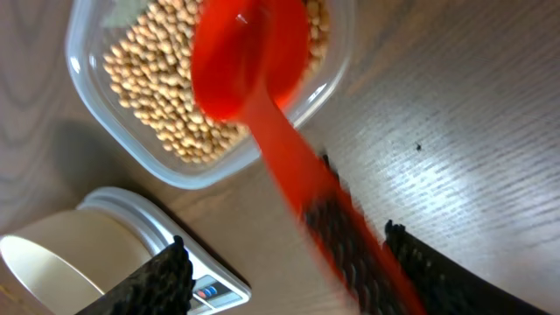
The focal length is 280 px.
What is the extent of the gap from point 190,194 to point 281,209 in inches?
4.01

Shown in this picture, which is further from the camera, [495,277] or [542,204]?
[495,277]

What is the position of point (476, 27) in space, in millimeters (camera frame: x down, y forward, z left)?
(-68, 149, -106)

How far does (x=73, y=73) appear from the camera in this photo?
6.53 inches

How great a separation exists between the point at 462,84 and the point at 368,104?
5.4 centimetres

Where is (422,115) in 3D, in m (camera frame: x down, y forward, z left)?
(-0.026, 0.180, -0.092)

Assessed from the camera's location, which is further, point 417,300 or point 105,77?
point 105,77

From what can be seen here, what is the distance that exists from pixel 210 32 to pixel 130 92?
0.086 m

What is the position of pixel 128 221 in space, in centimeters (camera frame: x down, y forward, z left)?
(6.9, 29.8, 15.7)

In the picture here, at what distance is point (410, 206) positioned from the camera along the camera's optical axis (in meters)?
0.214

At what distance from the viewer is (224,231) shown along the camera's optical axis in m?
0.308

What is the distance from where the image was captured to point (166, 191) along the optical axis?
30.9cm

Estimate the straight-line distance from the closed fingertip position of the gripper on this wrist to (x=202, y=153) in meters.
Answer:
0.108

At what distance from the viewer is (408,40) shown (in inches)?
6.42

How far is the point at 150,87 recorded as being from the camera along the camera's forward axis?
0.180m

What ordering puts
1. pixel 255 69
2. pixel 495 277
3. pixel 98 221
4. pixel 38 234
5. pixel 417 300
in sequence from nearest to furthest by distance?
1. pixel 417 300
2. pixel 255 69
3. pixel 495 277
4. pixel 38 234
5. pixel 98 221

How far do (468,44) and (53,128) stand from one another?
1.328ft

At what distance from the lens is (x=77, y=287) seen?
35.0cm

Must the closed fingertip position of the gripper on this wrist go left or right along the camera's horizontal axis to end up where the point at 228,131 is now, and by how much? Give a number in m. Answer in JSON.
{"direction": "left", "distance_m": 0.029}

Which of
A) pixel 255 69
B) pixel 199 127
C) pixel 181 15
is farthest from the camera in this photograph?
pixel 199 127

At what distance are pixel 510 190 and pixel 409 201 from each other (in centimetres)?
6.2

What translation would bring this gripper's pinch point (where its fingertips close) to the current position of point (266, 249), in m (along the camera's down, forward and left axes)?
(0.064, 0.204, 0.011)

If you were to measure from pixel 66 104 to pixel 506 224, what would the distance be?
1.335 ft

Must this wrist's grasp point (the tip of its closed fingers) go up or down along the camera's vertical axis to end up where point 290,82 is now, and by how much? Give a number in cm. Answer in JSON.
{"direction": "up", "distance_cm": 6.6}

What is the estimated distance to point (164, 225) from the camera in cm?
31.2

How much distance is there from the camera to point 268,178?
250 mm

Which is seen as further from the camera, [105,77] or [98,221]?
[98,221]
